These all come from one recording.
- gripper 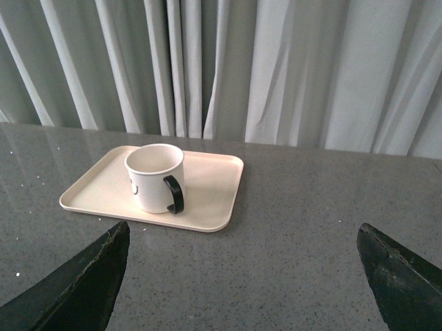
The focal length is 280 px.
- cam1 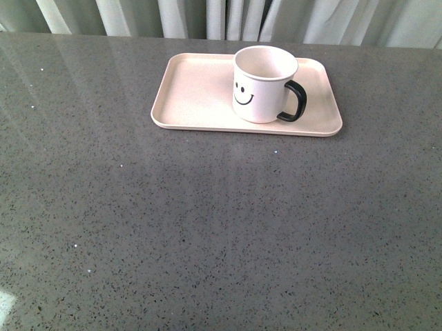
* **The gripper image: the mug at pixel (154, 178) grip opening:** 8.2 cm
